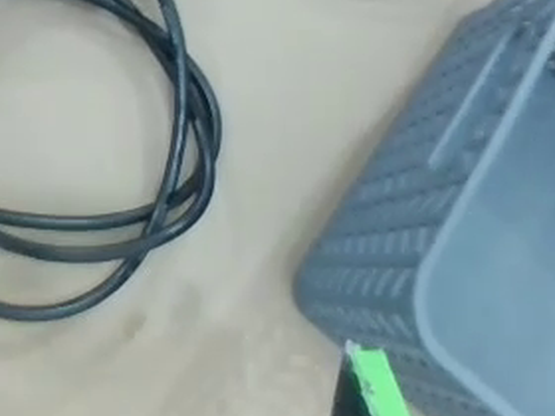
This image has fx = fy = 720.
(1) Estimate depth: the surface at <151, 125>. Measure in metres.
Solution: The depth is 0.320 metres.
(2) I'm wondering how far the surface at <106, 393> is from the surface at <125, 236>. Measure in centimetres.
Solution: 7.0 centimetres
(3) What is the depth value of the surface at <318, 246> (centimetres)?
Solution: Depth: 33.8 centimetres.
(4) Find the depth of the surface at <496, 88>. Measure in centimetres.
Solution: It's 27.3 centimetres away.
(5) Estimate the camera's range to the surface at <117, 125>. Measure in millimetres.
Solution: Roughly 314 millimetres.
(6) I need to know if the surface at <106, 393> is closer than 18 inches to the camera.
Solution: yep
